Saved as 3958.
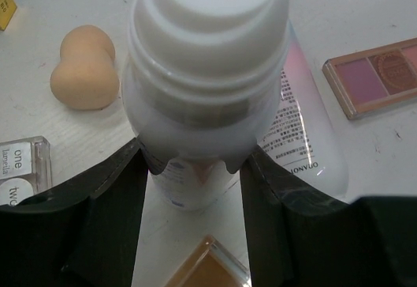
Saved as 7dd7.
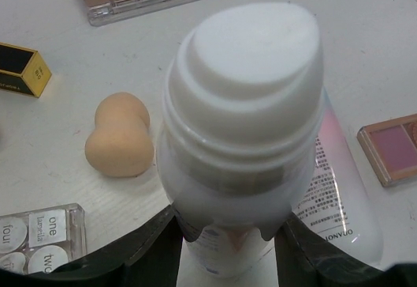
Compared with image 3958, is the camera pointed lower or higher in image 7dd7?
higher
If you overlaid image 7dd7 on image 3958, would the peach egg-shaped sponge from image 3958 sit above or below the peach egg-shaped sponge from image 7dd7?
above
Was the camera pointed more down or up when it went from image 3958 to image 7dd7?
up
